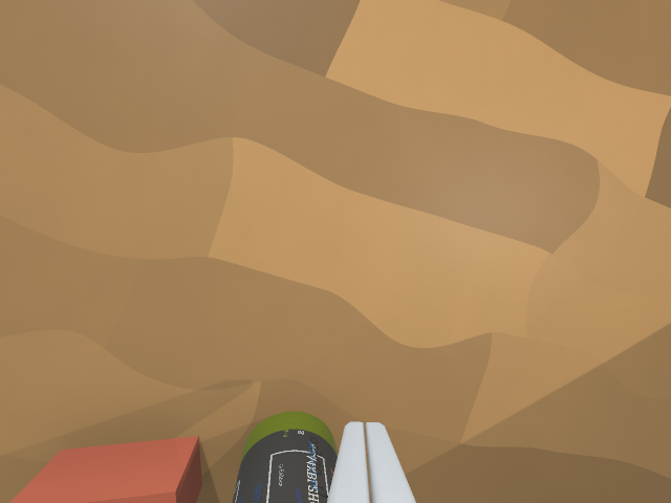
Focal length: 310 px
Operator: What's the depth of the spot at (x=20, y=8) in this frame? I need it in mm. Answer in JSON.
Robot: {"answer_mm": 138}
Operator: From where this photo was taken, how far away is the block seen at (x=121, y=474)? I need it in mm. Answer in JSON.
Robot: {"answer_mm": 148}
Operator: I want the one farther from the camera, the spot at (x=375, y=409) or the spot at (x=261, y=149). Answer in JSON.
Robot: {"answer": "spot at (x=375, y=409)"}
Operator: Measure how far the spot at (x=170, y=45) and the block seen at (x=121, y=474) are from each other. I need it in mm. Answer in JSON.
Robot: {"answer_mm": 204}
Operator: Say how far the spot at (x=226, y=200) is from the spot at (x=261, y=149). I need it in mm. Answer in JSON.
Robot: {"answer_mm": 32}
